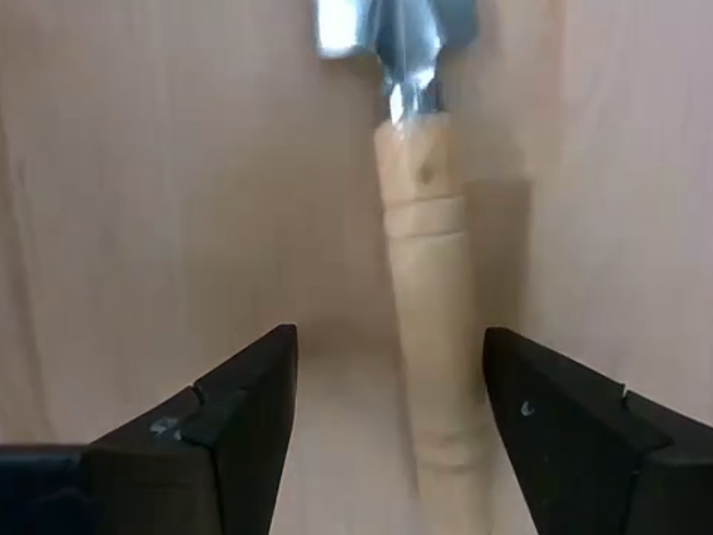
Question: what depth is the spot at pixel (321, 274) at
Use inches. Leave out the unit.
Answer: 4.7

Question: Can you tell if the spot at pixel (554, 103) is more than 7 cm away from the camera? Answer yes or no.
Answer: Yes

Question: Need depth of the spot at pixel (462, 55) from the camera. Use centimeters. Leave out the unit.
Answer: 11.9

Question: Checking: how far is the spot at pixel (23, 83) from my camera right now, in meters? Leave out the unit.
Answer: 0.104

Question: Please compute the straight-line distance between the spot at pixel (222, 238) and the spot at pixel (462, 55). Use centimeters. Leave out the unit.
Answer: 7.4

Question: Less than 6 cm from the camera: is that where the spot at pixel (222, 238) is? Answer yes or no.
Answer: No

